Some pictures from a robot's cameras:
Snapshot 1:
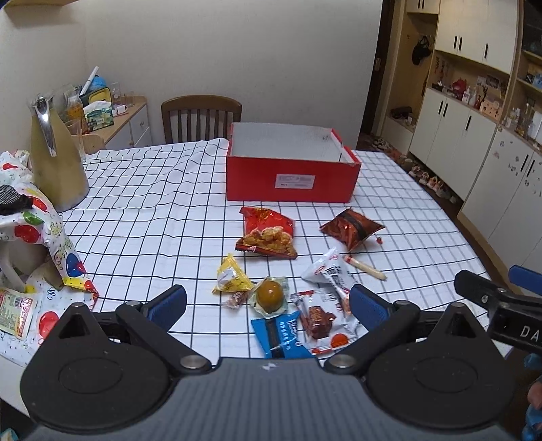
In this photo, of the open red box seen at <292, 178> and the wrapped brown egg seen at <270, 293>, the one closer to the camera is the wrapped brown egg.
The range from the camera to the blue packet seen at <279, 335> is 29.4 centimeters.
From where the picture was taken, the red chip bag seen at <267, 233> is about 39.9 centimeters away.
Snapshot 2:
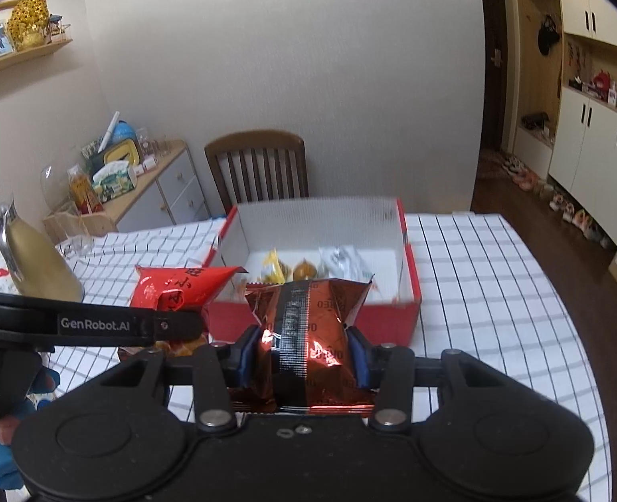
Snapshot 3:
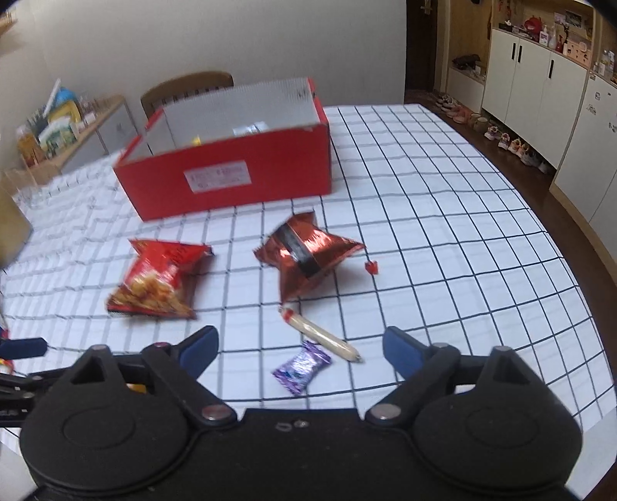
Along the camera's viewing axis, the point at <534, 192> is 143.2 centimeters out.
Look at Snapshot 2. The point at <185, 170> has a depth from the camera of 115.7 centimeters.
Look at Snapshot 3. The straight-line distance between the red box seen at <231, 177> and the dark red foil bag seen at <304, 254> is 15.9 centimeters.
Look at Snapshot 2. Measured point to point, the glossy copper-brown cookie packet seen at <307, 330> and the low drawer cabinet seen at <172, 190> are 110.6 centimeters apart.
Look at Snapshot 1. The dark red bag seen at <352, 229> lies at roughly 42.8 centimeters from the camera.
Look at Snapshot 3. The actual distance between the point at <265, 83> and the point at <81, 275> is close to 42.8 centimeters.
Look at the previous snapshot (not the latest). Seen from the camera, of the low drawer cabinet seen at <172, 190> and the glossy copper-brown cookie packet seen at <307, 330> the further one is the low drawer cabinet.
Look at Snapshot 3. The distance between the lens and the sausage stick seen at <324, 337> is 24.1 centimeters.
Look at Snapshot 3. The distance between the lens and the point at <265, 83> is 42.0 centimeters.
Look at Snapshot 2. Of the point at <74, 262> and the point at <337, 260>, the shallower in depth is the point at <337, 260>.
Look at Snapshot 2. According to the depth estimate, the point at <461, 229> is 54.0 centimeters from the camera.
